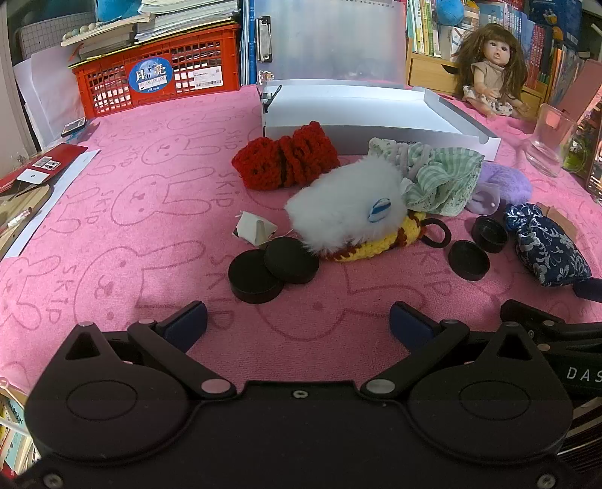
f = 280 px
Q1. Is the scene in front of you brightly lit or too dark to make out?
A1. Brightly lit

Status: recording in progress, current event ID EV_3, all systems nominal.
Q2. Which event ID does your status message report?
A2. EV_3

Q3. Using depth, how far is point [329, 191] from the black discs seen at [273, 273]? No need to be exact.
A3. ~6 cm

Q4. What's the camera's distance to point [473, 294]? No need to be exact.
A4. ~16 cm

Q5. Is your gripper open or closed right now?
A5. Your gripper is open.

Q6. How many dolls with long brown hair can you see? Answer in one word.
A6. One

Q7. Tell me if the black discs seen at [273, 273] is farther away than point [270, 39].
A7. no

